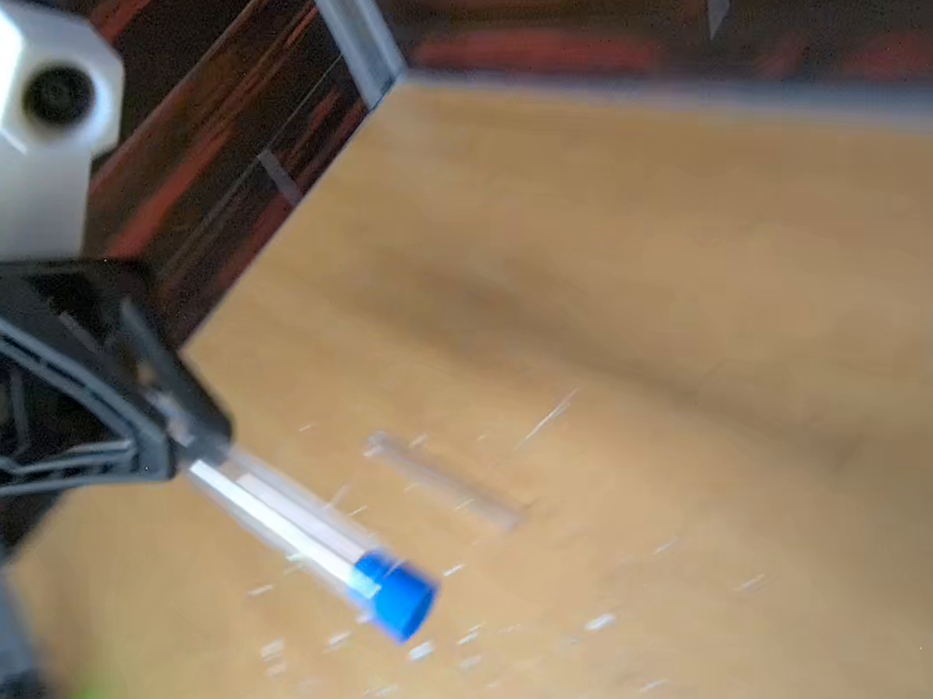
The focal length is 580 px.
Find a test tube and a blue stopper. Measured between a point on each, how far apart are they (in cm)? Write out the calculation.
Test tube: pixel (275, 507), depth ≈ 16.7 cm
Blue stopper: pixel (401, 600), depth ≈ 14.9 cm
Difference across the image ≈ 4.2 cm
Depth difference = 16.7 - 14.9 = 1.8 cm
Distance = √(difference across the image² + depth difference²) = √(4.2² + 1.8²) = 4.6 cm
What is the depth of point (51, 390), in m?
0.192
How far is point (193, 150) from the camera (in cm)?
68.6
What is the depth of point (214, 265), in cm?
75.1
